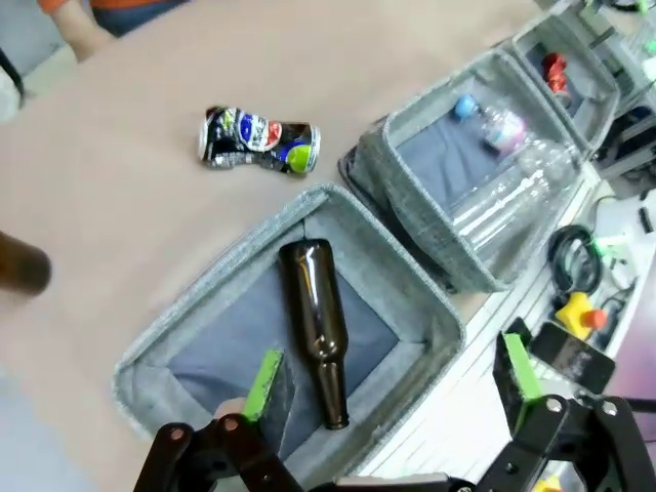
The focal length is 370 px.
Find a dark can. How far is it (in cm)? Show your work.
Location: (258, 140)
Opposite edges: (199, 135), (320, 146)
Apparent span = √((320 - 199)² + (146 - 135)²) = 121 px
Real span ≈ 12.6 cm
Distance = focal length · real span / apparent span = 370 · 12.6 / 121 = 38.5 cm
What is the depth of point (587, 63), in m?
0.579
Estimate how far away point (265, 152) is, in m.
0.389
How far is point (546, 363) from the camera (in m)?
0.526
